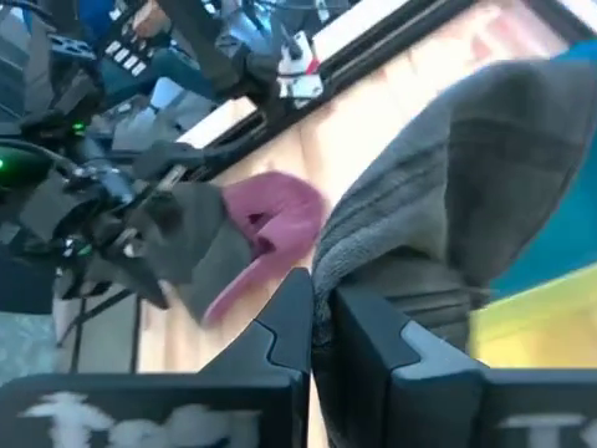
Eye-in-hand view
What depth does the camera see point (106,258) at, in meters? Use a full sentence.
The range from the camera to point (106,258) is 0.363 m.
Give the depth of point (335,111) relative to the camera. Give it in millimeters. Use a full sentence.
Seen from the camera, point (335,111) lies at a depth of 650 mm.
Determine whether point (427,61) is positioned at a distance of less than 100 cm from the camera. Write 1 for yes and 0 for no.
1
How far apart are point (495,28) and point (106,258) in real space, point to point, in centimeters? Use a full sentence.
The actual distance between point (495,28) and point (106,258) is close to 54.6 cm.
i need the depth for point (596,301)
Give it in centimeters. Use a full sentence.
From where the picture was taken, point (596,301) is about 34.1 cm away.
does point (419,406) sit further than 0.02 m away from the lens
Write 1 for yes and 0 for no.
1
